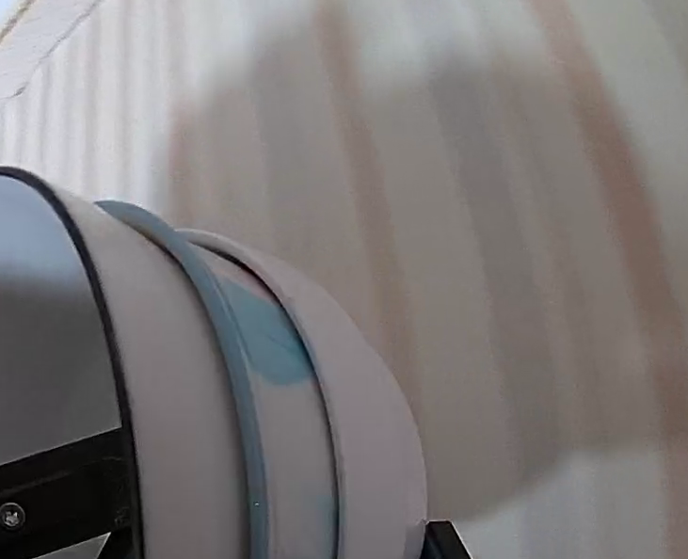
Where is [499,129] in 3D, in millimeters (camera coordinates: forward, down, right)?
(178, -49, 49)

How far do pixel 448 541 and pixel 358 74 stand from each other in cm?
16.9

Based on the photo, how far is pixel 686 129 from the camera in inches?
5.69

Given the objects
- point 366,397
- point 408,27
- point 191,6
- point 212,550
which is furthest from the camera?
point 191,6

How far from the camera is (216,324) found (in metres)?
0.088

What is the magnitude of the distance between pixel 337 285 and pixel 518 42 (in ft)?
0.344

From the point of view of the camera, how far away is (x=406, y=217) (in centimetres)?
19.0

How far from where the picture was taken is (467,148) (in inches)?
7.20

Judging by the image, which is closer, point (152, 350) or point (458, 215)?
point (152, 350)

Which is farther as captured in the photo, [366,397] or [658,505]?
[658,505]

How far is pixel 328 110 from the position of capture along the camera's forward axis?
0.713ft

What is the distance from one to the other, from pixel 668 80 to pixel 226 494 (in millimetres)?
164

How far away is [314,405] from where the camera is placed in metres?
0.094

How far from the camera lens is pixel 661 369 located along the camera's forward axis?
0.139m

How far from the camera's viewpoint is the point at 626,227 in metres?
0.151

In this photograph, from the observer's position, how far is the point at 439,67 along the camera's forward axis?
194 mm

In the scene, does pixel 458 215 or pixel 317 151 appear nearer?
pixel 458 215

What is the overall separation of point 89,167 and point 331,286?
191 mm

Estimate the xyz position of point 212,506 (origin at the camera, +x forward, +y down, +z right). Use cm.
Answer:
(7.2, 3.0, -1.7)

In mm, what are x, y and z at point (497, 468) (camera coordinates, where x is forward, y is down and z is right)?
(158, 53, 45)

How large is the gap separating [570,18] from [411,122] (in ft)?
0.220

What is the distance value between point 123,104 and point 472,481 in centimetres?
26.4

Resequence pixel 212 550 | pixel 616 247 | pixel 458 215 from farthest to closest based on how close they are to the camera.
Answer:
pixel 458 215, pixel 616 247, pixel 212 550
